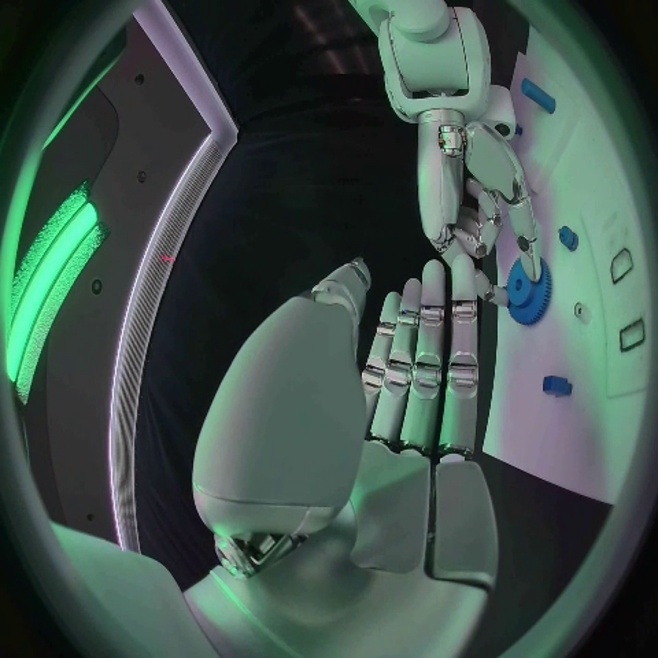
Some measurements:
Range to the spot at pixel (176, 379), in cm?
84.7 cm

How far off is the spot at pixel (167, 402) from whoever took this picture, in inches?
32.5 in

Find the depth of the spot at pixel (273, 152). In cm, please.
110.0 cm

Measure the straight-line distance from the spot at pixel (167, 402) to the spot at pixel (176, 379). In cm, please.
13.9 cm

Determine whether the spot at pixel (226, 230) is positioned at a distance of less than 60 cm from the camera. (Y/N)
N

